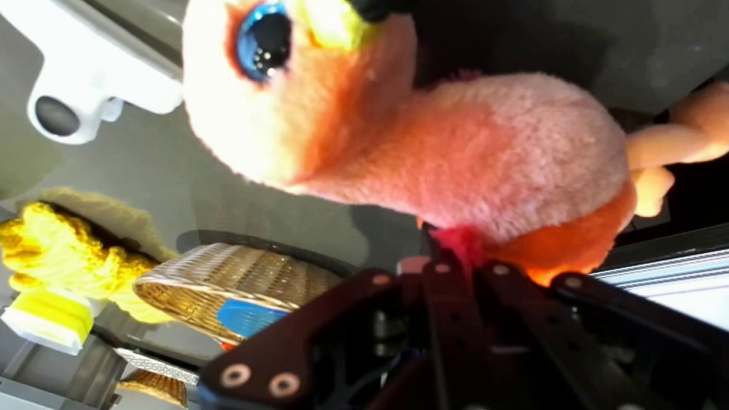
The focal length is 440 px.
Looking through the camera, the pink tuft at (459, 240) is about 14.6 cm away.
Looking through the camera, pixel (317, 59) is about 11.0 cm away.
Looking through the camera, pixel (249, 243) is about 39.1 cm away.
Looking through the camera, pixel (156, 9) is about 20.0 cm away.
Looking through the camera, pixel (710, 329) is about 10.1 cm away.
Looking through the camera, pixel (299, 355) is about 9.1 cm away.
